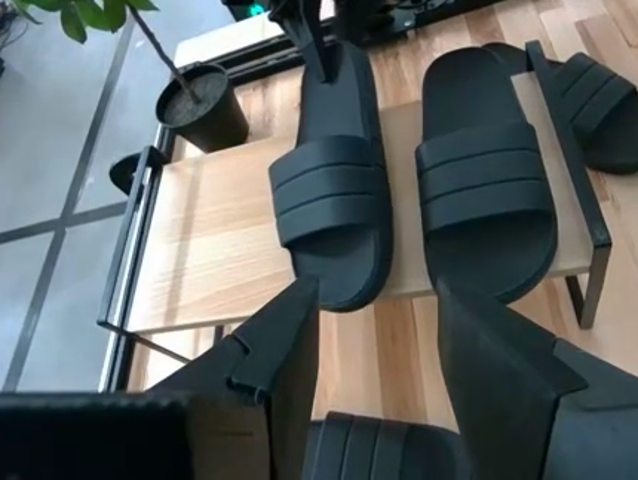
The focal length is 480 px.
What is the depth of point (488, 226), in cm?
33.9
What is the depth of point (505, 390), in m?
0.07
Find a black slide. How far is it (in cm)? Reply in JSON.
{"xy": [330, 174], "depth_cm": 34.8}
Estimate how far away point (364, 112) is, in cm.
37.7
